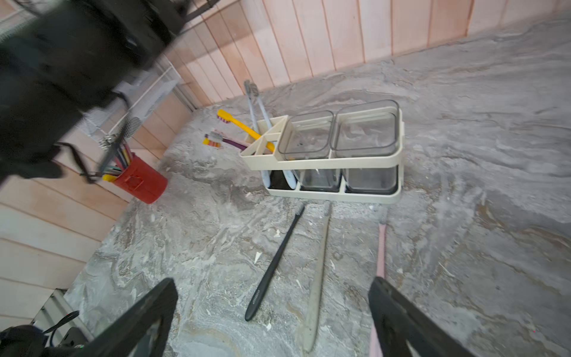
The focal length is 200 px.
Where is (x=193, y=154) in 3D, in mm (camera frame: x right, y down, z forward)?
(-269, -68, 670)

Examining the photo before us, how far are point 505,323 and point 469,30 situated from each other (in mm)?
511

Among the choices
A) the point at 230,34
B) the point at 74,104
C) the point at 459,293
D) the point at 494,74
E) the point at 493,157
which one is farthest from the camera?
the point at 230,34

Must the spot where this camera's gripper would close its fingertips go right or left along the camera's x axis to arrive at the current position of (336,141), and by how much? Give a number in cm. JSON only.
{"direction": "right", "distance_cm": 8.5}

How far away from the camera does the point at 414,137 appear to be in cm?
33.8

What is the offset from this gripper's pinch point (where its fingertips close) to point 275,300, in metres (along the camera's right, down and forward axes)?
(0.002, 0.120, 0.199)

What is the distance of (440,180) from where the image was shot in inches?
11.14

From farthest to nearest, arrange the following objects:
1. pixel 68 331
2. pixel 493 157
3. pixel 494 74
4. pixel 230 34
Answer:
pixel 230 34, pixel 68 331, pixel 494 74, pixel 493 157

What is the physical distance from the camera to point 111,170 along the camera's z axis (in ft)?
1.75

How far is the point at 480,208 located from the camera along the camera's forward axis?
245 millimetres

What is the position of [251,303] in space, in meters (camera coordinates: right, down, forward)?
(-0.033, 0.178, 0.299)

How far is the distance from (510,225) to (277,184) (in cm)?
31.5

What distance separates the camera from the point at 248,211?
415mm

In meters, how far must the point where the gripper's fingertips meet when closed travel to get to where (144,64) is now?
0.20

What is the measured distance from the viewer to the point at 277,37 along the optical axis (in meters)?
0.58

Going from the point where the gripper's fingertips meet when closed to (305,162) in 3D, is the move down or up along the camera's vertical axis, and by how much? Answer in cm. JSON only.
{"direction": "up", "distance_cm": 6.9}

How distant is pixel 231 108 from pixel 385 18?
51.0cm

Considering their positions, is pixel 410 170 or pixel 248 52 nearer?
pixel 410 170

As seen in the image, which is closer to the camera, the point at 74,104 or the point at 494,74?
the point at 74,104

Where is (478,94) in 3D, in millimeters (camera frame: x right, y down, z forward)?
(340, -126, 329)

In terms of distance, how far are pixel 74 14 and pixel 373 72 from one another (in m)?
0.53

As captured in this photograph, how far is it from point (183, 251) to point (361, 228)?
368 millimetres

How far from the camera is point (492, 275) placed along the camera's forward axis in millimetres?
210

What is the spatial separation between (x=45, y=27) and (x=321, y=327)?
0.37m

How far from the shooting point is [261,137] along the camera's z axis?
34.3 centimetres

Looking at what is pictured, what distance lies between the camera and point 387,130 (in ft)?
0.82

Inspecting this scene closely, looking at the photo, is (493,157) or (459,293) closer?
(459,293)
